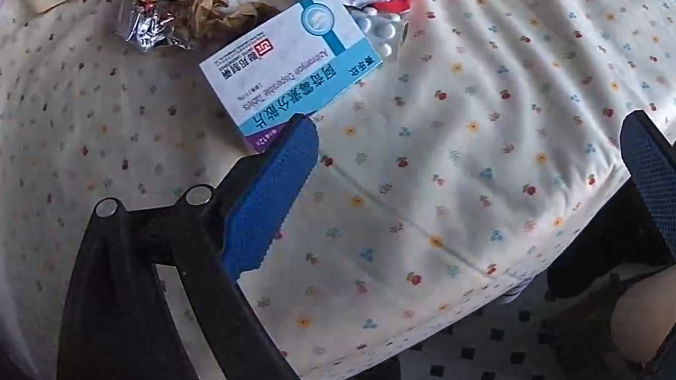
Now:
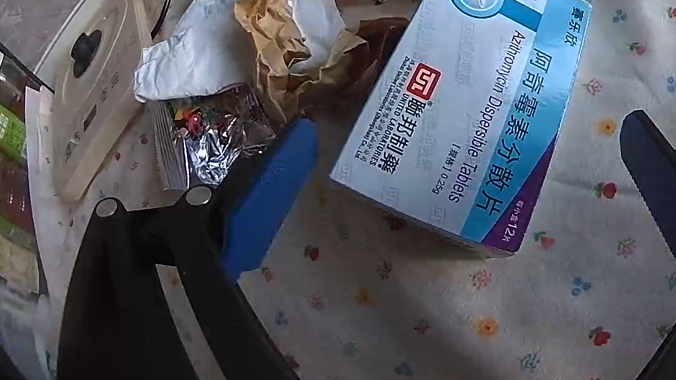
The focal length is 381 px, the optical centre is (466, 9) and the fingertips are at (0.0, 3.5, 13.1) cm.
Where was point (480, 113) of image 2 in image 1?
[280, 77]
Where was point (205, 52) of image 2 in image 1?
out of view
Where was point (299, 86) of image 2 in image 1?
[213, 19]
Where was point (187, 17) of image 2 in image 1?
out of view
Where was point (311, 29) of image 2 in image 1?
out of view
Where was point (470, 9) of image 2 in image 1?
[307, 25]
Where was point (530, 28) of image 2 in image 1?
[333, 52]
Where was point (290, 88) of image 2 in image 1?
[208, 17]
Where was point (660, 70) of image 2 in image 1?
[402, 120]
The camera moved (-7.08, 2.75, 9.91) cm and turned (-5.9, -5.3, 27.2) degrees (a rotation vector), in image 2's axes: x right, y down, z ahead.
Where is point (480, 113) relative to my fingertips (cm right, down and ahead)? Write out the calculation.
Same point in image 1: (280, 77)
Lens distortion: too large to triangulate
Depth ≈ 12.0 cm
Right of the camera = (x − centre x) × depth ÷ focal length = (480 − 466) × 12.0 ÷ 381 = 0.4 cm
Down from the camera = (y − centre y) × depth ÷ focal length = (113 − 9) × 12.0 ÷ 381 = 3.3 cm
Offset = (right, down, depth) − fingertips = (0.4, 3.3, 12.0) − (0.0, 3.5, 13.1) = (0.4, -0.2, -1.1) cm
Between the fingers? yes
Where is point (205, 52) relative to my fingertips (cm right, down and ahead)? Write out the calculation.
Same point in image 1: out of view, so can't triangulate
Depth ≈ 15.0 cm
Right of the camera ≈ -12.5 cm
Down from the camera ≈ 2.0 cm
Offset = (right, down, depth) − fingertips = (-12.5, 2.0, 15.0) − (0.0, 3.5, 13.1) = (-12.5, -1.5, 1.9) cm
Between the fingers? no
